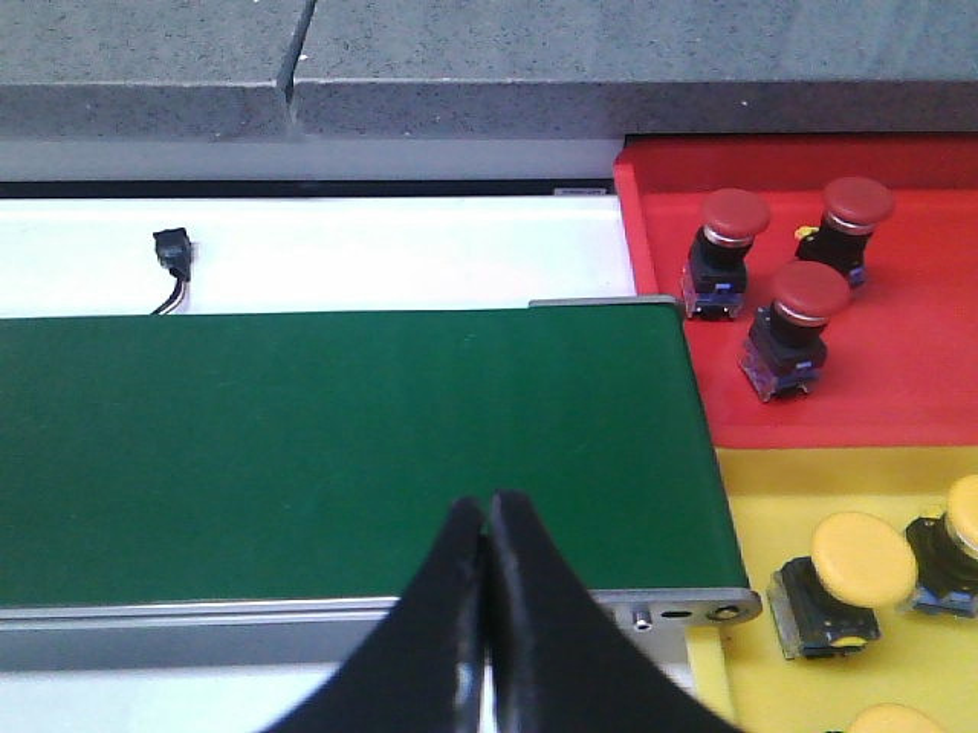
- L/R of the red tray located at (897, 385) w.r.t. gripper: right
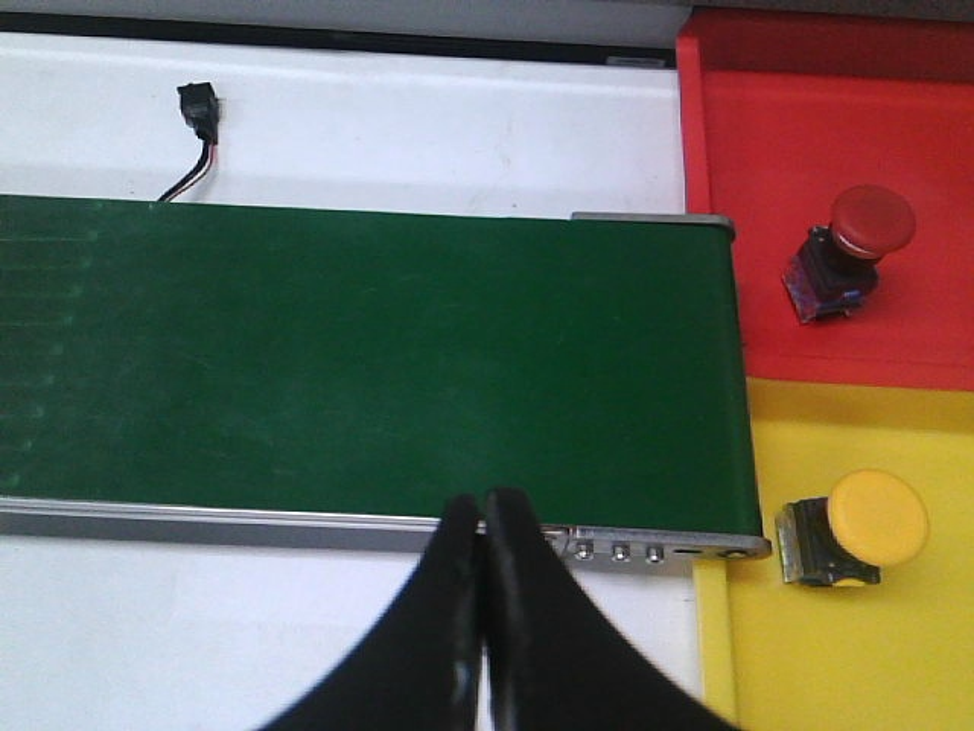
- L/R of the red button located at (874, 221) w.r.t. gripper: right
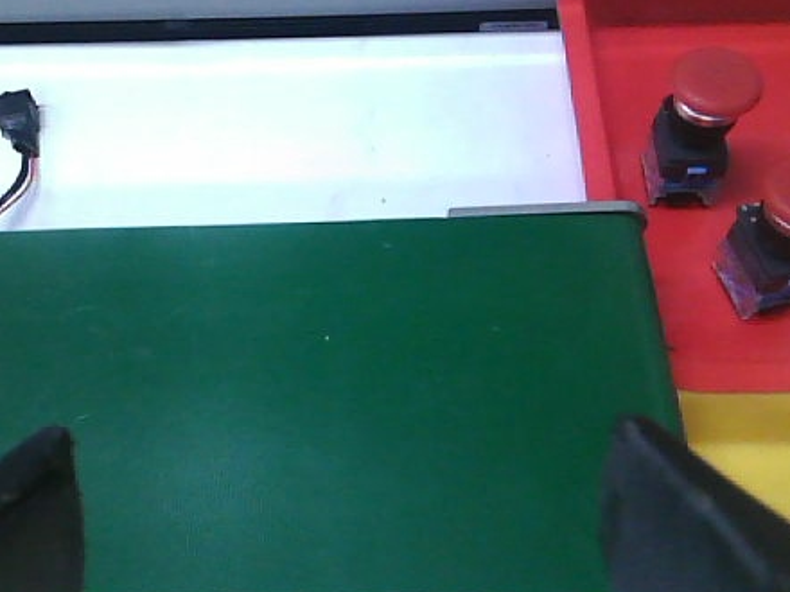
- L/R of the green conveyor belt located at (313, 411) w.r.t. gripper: left
